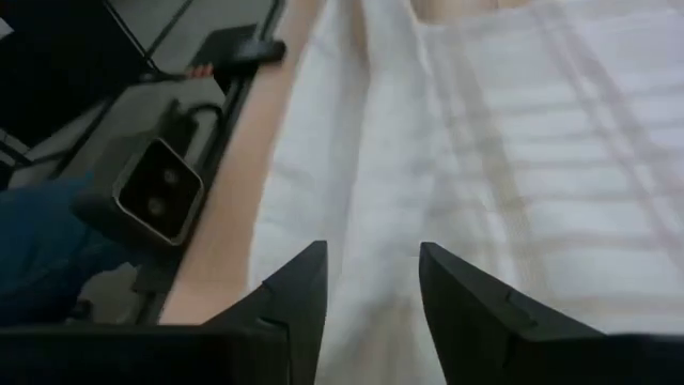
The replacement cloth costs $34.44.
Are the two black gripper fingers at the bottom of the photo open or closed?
The two black gripper fingers are open, with a gap between them.
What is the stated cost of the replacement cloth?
$34.44
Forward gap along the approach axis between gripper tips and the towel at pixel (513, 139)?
7.9 cm
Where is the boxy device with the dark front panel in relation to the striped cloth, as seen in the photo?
The boxy device is to the left of the striped cloth.
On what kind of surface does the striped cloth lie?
A light brown tabletop.
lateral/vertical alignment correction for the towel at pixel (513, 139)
Right by 7.6 cm, up by 2.0 cm
